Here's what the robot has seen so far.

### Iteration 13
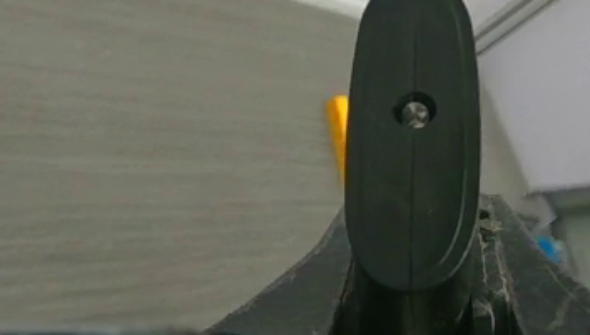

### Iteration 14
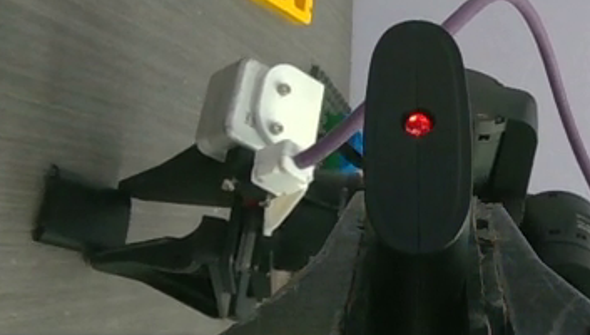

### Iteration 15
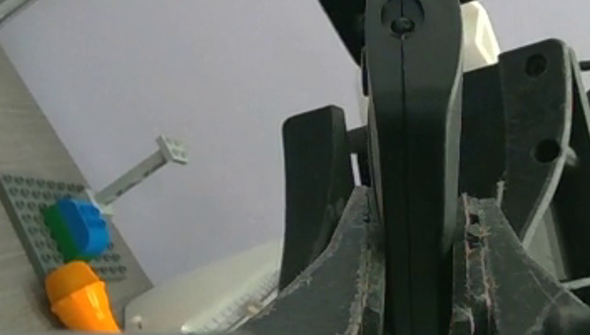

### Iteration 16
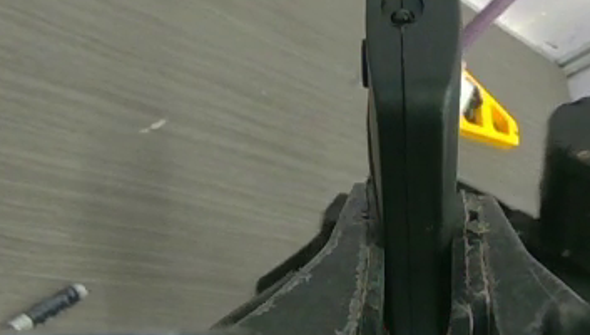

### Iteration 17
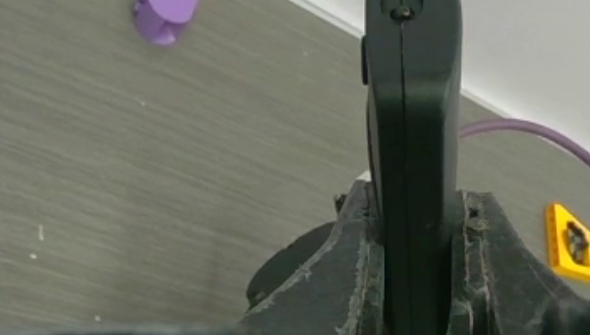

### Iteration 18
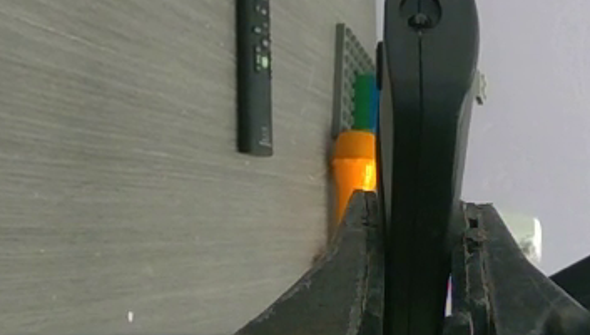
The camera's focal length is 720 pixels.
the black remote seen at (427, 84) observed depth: 9.7 cm
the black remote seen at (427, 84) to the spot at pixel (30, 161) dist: 29.8 cm
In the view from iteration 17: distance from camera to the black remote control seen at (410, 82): 9.6 cm
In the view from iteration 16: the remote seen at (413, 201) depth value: 10.6 cm
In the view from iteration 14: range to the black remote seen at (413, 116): 9.6 cm
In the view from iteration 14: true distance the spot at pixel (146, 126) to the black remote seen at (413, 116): 41.9 cm
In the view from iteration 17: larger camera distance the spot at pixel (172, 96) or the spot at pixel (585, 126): the spot at pixel (585, 126)
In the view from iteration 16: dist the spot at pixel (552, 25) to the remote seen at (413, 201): 99.7 cm
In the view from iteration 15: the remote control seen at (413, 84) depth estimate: 9.9 cm
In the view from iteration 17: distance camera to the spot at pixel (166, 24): 64.5 cm
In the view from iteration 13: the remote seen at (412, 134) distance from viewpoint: 8.1 cm
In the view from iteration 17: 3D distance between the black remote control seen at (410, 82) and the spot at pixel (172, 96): 55.7 cm
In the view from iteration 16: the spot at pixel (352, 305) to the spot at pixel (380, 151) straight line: 2.4 cm
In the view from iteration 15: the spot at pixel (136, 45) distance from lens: 98.9 cm
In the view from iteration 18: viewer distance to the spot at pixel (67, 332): 37.9 cm
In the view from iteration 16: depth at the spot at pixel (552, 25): 101.0 cm
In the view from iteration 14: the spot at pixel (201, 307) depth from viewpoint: 42.9 cm
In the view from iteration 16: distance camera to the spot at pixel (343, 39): 69.7 cm
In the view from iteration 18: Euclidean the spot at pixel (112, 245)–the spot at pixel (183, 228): 7.0 cm
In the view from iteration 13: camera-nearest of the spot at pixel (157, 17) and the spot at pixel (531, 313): the spot at pixel (531, 313)
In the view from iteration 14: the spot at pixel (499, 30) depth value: 95.0 cm
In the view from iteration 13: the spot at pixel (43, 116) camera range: 51.8 cm
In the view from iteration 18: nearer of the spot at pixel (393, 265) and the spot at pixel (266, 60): the spot at pixel (393, 265)
